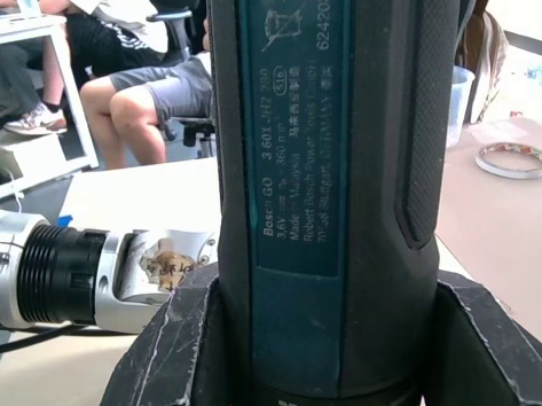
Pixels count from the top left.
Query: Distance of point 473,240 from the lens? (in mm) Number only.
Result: 439
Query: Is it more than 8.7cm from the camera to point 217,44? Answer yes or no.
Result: No.
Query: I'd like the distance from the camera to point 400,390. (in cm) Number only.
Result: 7.4
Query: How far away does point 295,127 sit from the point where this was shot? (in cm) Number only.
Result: 6.2
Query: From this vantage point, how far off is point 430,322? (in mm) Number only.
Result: 75
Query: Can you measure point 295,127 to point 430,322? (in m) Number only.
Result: 0.041
